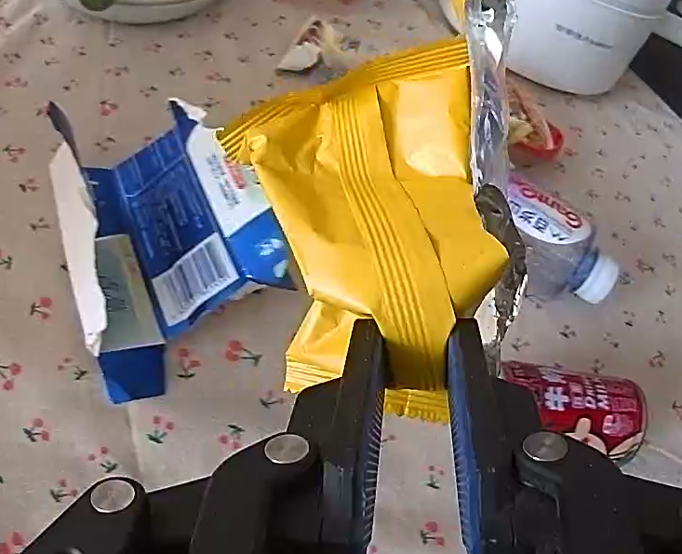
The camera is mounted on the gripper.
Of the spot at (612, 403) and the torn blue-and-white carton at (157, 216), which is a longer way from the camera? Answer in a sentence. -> It would be the torn blue-and-white carton at (157, 216).
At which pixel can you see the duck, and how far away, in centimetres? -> I don't see any duck in this image.
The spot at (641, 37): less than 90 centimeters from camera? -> Yes.
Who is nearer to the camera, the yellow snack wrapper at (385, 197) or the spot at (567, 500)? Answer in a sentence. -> That would be the spot at (567, 500).
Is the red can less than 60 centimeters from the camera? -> Yes.
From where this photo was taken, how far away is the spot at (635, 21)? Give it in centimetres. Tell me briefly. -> 42.8 centimeters or so.
